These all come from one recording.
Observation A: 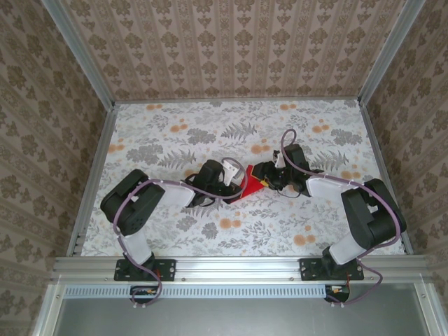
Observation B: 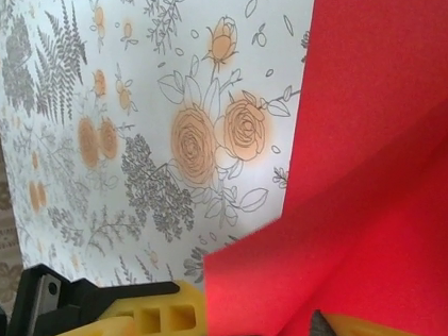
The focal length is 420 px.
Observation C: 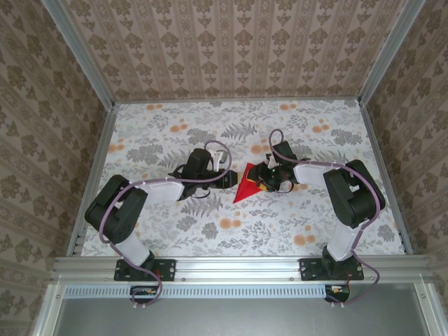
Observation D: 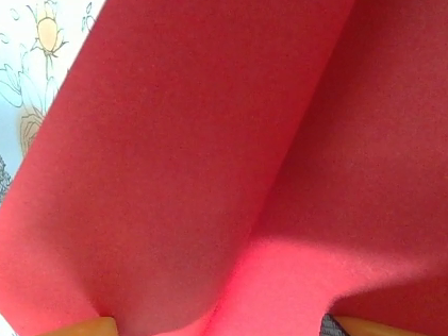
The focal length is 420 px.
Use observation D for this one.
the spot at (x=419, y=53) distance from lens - 6.1 cm
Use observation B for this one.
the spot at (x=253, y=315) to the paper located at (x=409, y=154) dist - 7.4 cm
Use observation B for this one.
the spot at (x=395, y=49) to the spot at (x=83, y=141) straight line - 27.1 cm
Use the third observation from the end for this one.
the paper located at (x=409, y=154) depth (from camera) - 11.8 cm
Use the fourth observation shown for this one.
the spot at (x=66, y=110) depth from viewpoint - 8.4 cm
